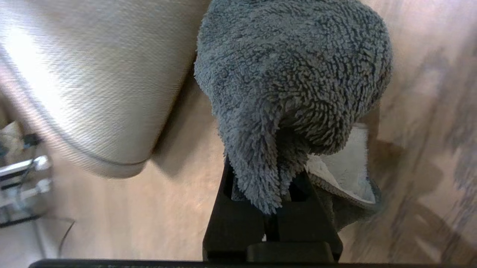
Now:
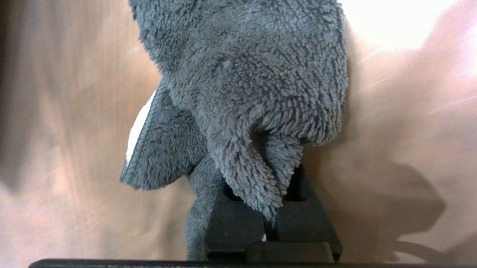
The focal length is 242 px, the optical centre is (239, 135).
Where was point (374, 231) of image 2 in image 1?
out of view
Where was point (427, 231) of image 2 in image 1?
out of view
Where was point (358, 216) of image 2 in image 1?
out of view
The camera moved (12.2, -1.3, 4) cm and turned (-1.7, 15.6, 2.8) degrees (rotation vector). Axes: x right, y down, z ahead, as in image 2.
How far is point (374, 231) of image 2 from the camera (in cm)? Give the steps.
In image 1: out of view, so can't triangulate
Depth by eye ~ 11.9 cm
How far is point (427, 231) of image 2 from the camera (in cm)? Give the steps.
In image 1: out of view, so can't triangulate
Depth by eye ~ 10.8 cm
